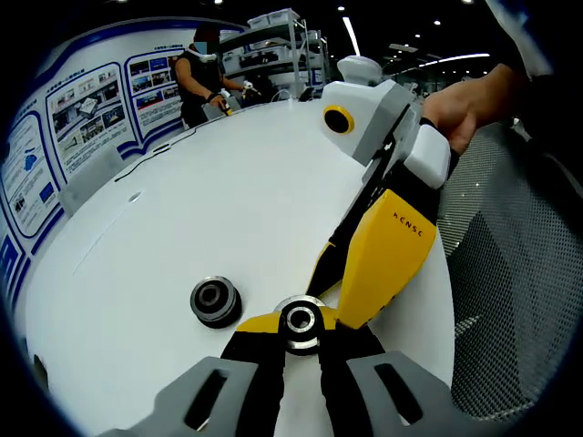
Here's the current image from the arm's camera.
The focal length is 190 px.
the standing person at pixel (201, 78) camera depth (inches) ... 37.9
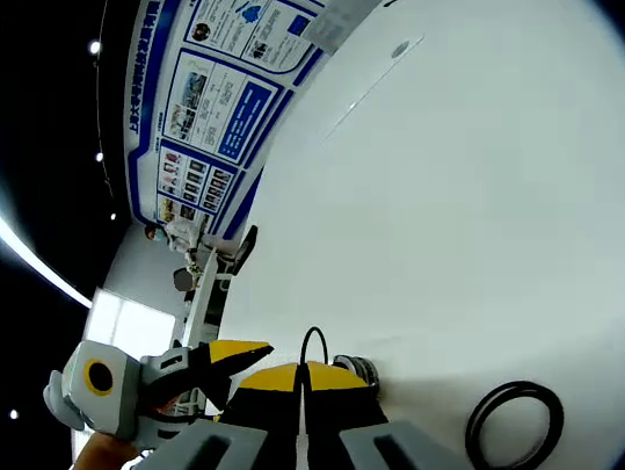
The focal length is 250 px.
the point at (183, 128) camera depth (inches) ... 89.6
